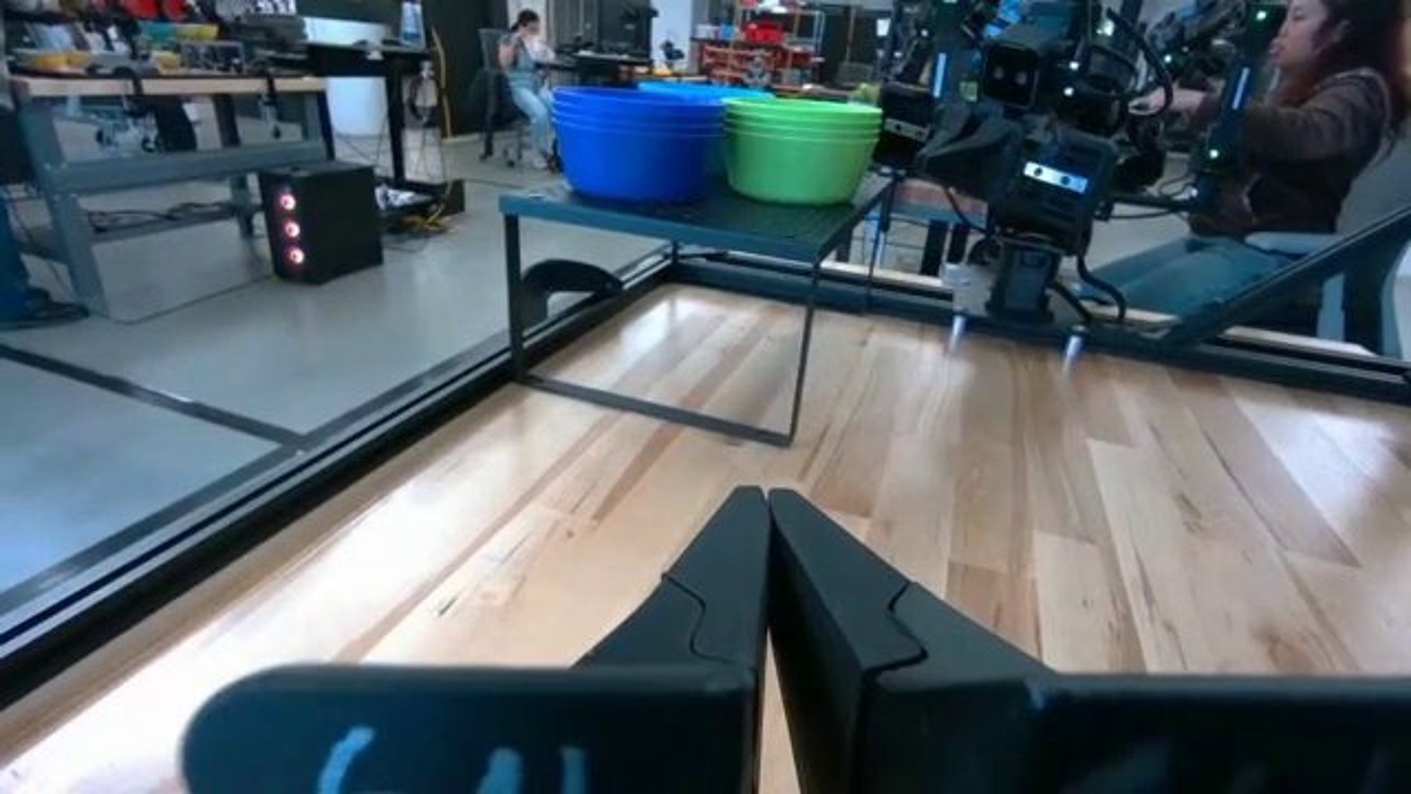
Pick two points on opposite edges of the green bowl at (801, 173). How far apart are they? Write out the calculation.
Real size ≈ 9.6 cm
Edges: (728, 165), (863, 174)
Size in the image = √((863 − 728)² + (174 − 165)²) = 135 px
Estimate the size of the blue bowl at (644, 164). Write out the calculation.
Real size ≈ 9.3 cm
Edges: (562, 159), (705, 171)
Size in the image = √((705 − 562)² + (171 − 159)²) = 144 px
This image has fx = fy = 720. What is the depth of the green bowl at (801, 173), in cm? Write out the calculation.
Depth = focal length × real size / size in the image = 720 × 9.6 / 135 = 51.2 cm
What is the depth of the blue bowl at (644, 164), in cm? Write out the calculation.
Depth = focal length × real size / size in the image = 720 × 9.3 / 144 = 46.5 cm
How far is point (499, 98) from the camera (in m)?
4.140
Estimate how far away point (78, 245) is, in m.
2.453
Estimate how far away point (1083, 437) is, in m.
0.516
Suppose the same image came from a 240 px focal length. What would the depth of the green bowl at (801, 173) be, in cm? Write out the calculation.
Depth = focal length × real size / size in the image = 240 × 9.6 / 135 = 17.1 cm
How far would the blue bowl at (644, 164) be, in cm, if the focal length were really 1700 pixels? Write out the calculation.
Depth = focal length × real size / size in the image = 1700 × 9.3 / 144 = 109.8 cm
